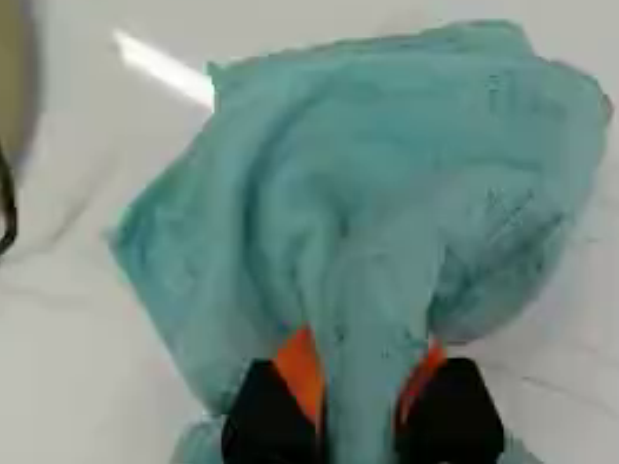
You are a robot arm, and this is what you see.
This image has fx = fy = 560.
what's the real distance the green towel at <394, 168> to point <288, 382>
The real-world distance between the green towel at <394, 168> and point <288, 382> is approximately 6.3 cm.
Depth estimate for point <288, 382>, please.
The estimated depth of point <288, 382> from the camera is 12.2 cm.
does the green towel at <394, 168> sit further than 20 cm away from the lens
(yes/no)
no
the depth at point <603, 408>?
Measured from the camera, point <603, 408> is 19.4 cm away.
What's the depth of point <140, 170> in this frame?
Point <140, 170> is at a depth of 24.0 cm.
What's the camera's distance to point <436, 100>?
The range from the camera to point <436, 100> is 15.3 cm.
